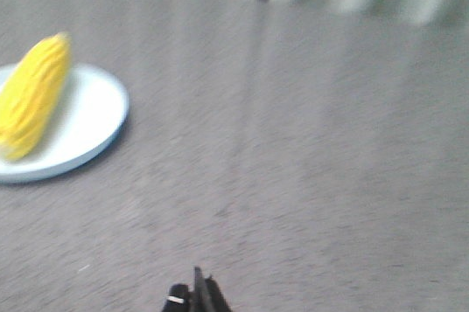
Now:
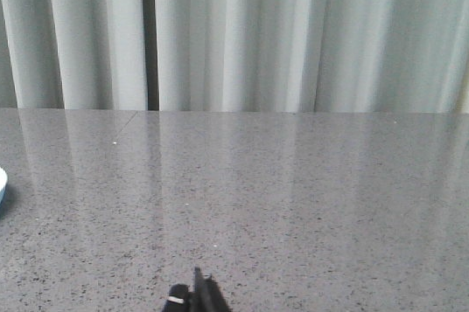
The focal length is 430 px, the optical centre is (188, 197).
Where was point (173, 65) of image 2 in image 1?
out of view
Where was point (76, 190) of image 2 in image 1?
[180, 121]
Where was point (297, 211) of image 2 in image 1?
[388, 185]
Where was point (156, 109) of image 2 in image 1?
[266, 0]
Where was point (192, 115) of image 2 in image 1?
[306, 14]
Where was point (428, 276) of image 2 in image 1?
out of view
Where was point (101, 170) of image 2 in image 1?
[204, 94]
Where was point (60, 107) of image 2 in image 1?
out of view
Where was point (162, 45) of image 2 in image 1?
out of view
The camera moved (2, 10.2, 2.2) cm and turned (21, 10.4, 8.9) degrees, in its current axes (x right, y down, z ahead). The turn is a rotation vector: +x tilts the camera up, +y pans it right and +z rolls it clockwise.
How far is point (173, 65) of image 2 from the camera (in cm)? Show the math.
In image 1: out of view, so can't triangulate
Depth ≈ 73.7 cm
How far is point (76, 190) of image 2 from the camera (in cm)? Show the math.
In image 1: (180, 121)
Lens distortion: small
With the camera's turn undone = (180, 121) rotated by (-21, -10.4, -8.9) degrees = (101, 289)
Parallax in y = 289 - 190 = 99 px
Pixels from centre = 289 - 197 = 92 px
Depth = (focal length × move down - pixels from centre × move ahead) / parallax = (430 × 10.2 - 92 × 2.2) / 99 = (4386 - 202.4) / 99 = 4183.6 / 99 = 42.3 cm
